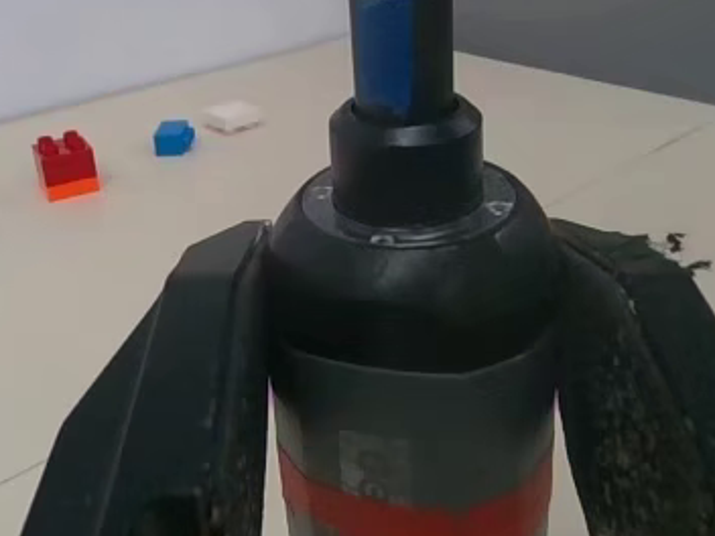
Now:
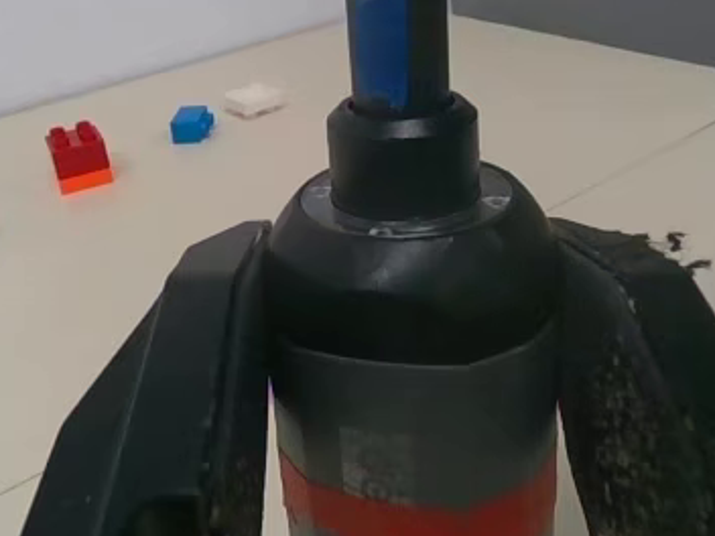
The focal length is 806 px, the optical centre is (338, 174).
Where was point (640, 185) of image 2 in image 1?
[601, 200]
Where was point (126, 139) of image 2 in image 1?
[111, 150]
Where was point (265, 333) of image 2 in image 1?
on the gripper
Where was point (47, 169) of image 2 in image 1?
[34, 177]
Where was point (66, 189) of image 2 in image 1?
[53, 197]
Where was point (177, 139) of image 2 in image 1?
[160, 151]
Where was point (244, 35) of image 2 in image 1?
[220, 55]
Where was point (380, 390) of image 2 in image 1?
on the gripper
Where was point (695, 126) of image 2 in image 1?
[650, 148]
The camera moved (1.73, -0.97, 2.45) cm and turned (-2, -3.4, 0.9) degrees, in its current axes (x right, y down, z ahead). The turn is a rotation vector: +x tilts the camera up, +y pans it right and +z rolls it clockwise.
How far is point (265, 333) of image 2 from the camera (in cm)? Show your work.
In image 1: it moves with the camera, so can't triangulate
Depth by eye ≈ 8.6 cm
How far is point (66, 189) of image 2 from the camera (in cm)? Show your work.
In image 1: (53, 197)
Lens distortion: small
Without the rotation = (53, 197) rotated by (2, 3.4, -0.9) degrees = (106, 173)
Shift in x = 106 - 66 = 40 px
Pixels from centre = 106 - 338 = -232 px
Depth = (focal length · move right - pixels from centre · move ahead) / shift = (806 · 1.73 - (-232) · 2.45) / 40 = (1394.38 - (-568.4)) / 40 = 1962.78 / 40 = 49.1 cm
